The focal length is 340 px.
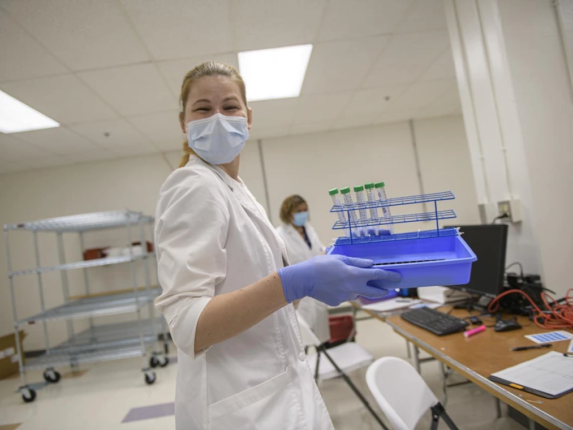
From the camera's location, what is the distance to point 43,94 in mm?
2633

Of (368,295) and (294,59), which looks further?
(294,59)

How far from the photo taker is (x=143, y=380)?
10.5 ft

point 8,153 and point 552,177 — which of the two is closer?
point 552,177

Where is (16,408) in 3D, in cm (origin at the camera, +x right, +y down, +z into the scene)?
(-236, 169, 289)

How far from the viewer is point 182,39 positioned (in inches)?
87.1

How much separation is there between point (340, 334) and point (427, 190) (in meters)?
2.63

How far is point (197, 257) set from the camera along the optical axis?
2.05 ft

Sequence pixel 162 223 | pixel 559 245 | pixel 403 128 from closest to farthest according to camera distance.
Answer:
pixel 162 223 → pixel 559 245 → pixel 403 128

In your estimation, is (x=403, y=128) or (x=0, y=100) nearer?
(x=0, y=100)

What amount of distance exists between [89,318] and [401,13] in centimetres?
488

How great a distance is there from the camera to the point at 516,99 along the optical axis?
161cm

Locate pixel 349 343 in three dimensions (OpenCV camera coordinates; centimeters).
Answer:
(44, 89, 234)

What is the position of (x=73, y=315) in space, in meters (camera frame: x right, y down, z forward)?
(-2.05, 0.97, 3.18)

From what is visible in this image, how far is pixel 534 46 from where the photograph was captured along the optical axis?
1.65m

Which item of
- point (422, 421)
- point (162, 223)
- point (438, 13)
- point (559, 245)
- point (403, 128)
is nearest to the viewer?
point (162, 223)

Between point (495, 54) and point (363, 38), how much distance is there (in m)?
1.10

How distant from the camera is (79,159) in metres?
4.43

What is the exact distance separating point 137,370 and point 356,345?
2502 mm

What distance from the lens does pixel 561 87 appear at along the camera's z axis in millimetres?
1652

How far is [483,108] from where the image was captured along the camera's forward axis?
1821 millimetres

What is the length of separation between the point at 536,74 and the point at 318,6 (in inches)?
49.8

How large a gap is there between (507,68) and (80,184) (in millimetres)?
4924
